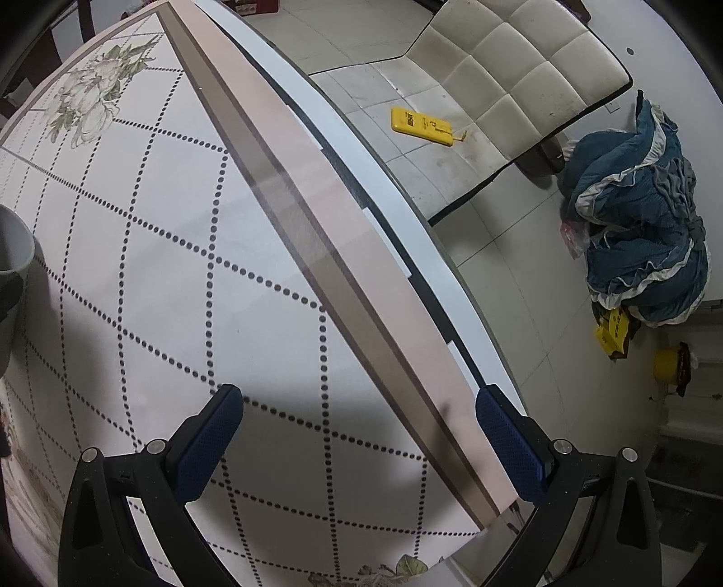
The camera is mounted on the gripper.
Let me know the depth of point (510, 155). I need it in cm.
51.8 centimetres or so.

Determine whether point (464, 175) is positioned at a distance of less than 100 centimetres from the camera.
Yes.

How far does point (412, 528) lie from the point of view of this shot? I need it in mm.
Looks like 143 millimetres.

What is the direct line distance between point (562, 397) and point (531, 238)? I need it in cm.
My estimate is 83.7 centimetres.

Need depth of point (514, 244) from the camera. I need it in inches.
The depth is 41.8 inches.

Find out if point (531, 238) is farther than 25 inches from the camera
Yes.

